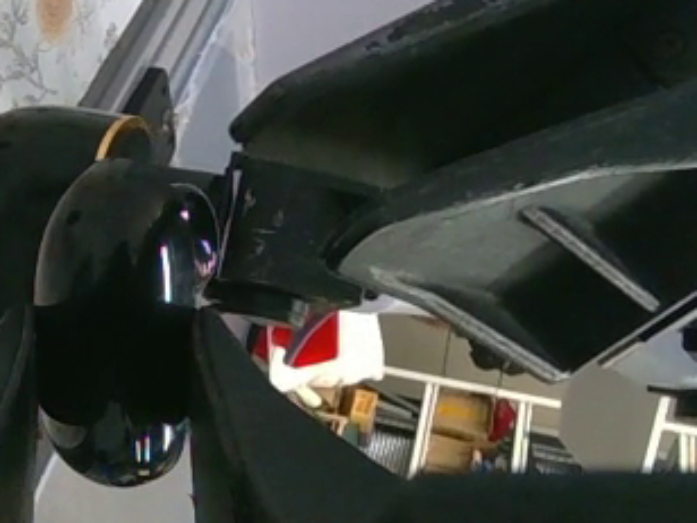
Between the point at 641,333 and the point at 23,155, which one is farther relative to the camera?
the point at 641,333

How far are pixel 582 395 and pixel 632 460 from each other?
4.46 inches

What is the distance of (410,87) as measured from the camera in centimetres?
17.0

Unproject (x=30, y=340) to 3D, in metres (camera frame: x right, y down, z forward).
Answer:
(-0.041, 0.010, 0.122)

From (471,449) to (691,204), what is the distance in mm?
4273

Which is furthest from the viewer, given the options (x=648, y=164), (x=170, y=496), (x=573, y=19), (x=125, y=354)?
(x=170, y=496)

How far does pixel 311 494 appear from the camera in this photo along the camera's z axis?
0.080m

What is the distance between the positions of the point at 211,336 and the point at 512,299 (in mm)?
82

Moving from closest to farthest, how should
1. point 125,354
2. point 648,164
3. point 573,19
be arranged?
point 125,354 < point 648,164 < point 573,19

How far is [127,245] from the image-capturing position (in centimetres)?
12.7

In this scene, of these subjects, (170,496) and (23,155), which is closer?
(23,155)

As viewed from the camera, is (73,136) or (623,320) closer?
(73,136)

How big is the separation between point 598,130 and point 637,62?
4.8 cm

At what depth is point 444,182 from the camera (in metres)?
0.150

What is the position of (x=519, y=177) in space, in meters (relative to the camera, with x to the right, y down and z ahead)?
(0.024, -0.013, 0.154)

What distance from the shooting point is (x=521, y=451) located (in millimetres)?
4388

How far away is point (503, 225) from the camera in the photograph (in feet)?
0.547

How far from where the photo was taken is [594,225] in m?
0.186

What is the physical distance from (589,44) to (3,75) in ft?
0.958

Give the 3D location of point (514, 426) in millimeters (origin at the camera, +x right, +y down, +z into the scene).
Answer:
(672, 694, 4434)

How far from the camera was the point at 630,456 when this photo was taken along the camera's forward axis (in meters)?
1.165

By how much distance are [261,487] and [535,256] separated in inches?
4.60

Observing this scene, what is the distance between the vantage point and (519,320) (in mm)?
197
